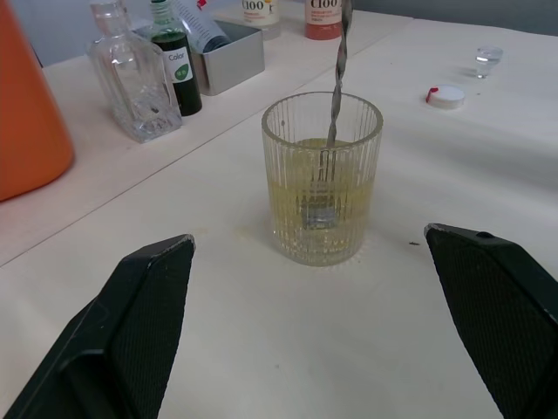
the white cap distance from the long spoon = 0.219 metres
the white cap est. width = 0.039 metres
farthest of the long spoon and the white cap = the white cap
